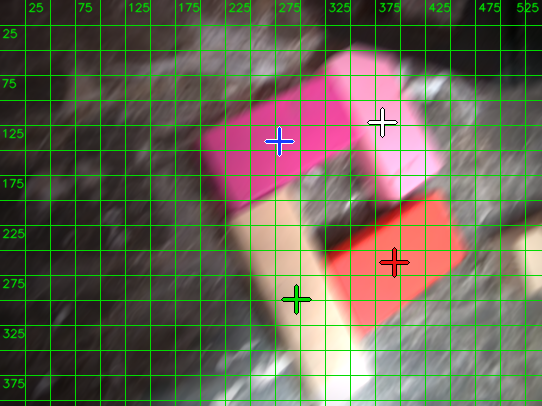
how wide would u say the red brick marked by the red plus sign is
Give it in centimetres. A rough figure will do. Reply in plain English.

In reality, the red brick marked by the red plus sign is 3 cm wide.

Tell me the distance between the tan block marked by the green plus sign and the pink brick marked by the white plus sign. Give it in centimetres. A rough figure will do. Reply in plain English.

Straight-line distance, the tan block marked by the green plus sign to the pink brick marked by the white plus sign: 8 cm.

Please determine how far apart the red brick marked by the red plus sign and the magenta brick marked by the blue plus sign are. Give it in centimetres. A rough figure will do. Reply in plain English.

As the crow flies, the red brick marked by the red plus sign to the magenta brick marked by the blue plus sign is 6 cm.

